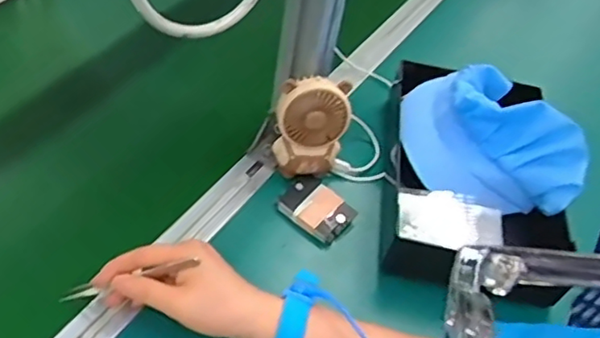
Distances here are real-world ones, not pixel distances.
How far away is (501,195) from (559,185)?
0.180 ft

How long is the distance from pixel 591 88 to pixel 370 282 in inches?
27.00

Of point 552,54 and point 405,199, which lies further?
point 552,54

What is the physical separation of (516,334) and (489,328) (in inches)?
0.83

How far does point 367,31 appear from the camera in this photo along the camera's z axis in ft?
3.407

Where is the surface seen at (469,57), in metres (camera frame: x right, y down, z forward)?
(0.277, -0.184, 1.042)

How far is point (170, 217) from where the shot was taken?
77.3cm

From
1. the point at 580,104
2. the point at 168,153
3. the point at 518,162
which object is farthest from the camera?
the point at 580,104

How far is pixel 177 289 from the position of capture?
0.486 m

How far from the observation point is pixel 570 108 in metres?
1.156

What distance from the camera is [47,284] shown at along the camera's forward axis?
75.0 cm

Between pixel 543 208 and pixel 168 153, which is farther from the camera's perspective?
pixel 168 153

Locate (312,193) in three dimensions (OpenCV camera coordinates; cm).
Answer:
(1.2, 2.5, 62.7)

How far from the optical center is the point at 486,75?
701mm

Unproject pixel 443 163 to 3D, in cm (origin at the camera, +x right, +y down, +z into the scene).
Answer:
(15.0, -0.6, 66.4)

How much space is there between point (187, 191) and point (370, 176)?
0.238 m

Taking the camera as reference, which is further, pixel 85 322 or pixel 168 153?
pixel 168 153

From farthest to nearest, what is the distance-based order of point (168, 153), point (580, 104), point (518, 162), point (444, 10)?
point (580, 104) → point (444, 10) → point (168, 153) → point (518, 162)

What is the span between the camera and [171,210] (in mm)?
771

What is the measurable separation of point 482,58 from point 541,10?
7.01 inches

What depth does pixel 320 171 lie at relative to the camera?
0.648 m

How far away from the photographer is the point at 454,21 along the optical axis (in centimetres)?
92.7

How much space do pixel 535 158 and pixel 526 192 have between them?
0.038 m
